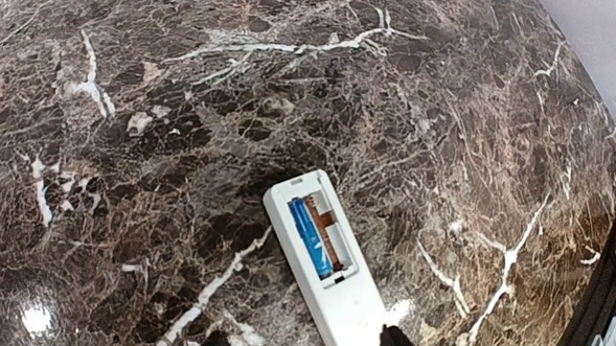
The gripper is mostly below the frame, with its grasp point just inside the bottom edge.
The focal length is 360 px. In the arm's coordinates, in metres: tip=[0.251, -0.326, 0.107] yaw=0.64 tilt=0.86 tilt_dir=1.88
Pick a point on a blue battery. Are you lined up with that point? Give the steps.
Blue battery: pixel (308, 231)
Going straight down, the gripper lands at: (242, 320)
Offset right in the image ≈ 0.030 m
Offset up in the image ≈ 0.047 m
Image right, in the arm's axes = (cos(yaw), sin(yaw)) = (cos(0.64), sin(0.64)) = (0.802, 0.597)
Image up, in the arm's axes = (-sin(yaw), cos(yaw)) = (-0.597, 0.802)
Move = offset right × image right + offset up × image up = 0.030 × (0.802, 0.597) + 0.047 × (-0.597, 0.802) = (-0.004, 0.056) m
New position = tip + move = (0.251, -0.326) + (-0.004, 0.056) = (0.247, -0.270) m
Length of the move = √((-0.004)² + 0.056²) = 0.056 m
Lined up (within 0.02 m)? 0.056 ≥ 0.02, so no
